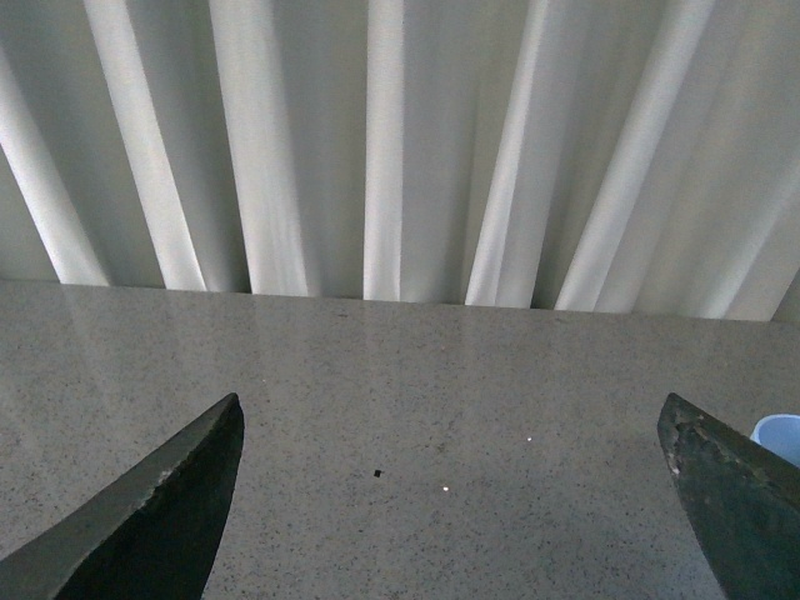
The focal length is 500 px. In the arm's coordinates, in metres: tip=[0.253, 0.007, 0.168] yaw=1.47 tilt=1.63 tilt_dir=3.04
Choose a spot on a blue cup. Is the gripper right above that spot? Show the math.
Blue cup: pixel (776, 431)
Spot straight below the gripper: below the image
Offset right in the image ≈ 0.266 m
Offset up in the image ≈ 0.194 m
Image right, in the arm's axes = (cos(yaw), sin(yaw)) = (cos(1.47), sin(1.47)) = (0.101, 0.995)
Image up, in the arm's axes = (-sin(yaw), cos(yaw)) = (-0.995, 0.101)
Move = offset right × image right + offset up × image up = 0.266 × (0.101, 0.995) + 0.194 × (-0.995, 0.101) = (-0.166, 0.284) m
New position = tip + move = (0.253, 0.007) + (-0.166, 0.284) = (0.087, 0.291) m
Distance to move = √((-0.166)² + 0.284²) = 0.329 m
Lined up (within 0.02 m)? 0.329 ≥ 0.02, so no
